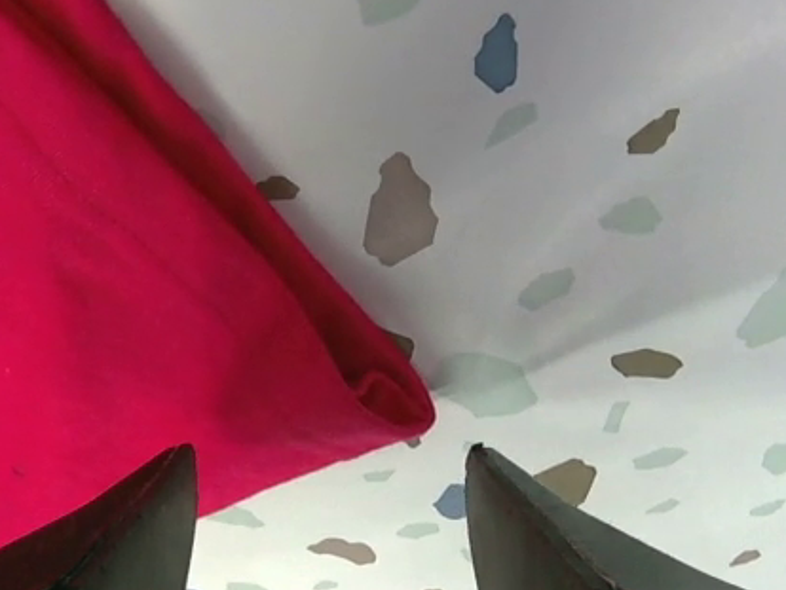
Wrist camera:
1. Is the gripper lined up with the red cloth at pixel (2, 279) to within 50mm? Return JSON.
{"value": false}
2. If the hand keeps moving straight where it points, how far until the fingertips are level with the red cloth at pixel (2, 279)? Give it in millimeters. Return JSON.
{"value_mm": 25}
